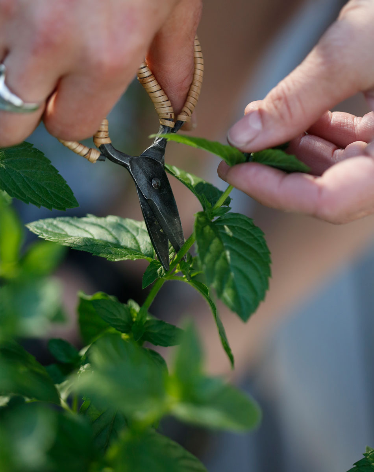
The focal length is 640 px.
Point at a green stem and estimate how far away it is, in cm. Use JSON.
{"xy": [176, 262], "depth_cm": 24.6}
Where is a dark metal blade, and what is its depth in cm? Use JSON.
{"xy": [158, 196], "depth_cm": 26.0}
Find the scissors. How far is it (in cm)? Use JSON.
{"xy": [151, 161], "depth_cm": 26.1}
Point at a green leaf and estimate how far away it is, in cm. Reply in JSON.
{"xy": [99, 235], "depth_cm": 26.6}
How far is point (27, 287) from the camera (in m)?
0.169
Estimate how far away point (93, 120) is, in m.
0.233
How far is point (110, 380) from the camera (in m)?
0.168
